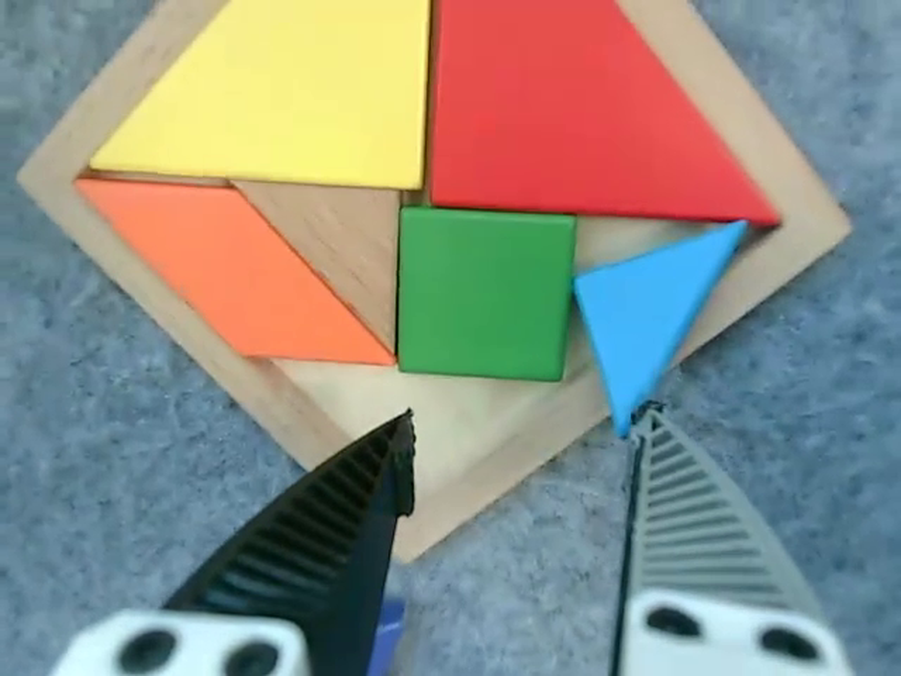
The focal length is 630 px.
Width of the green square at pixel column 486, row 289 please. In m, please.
0.036 metres
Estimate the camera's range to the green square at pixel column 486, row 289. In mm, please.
130 millimetres
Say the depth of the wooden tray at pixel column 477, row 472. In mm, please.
145 millimetres
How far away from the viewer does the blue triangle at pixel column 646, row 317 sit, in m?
0.125 metres
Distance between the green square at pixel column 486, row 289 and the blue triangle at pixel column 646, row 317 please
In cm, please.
3.2 centimetres
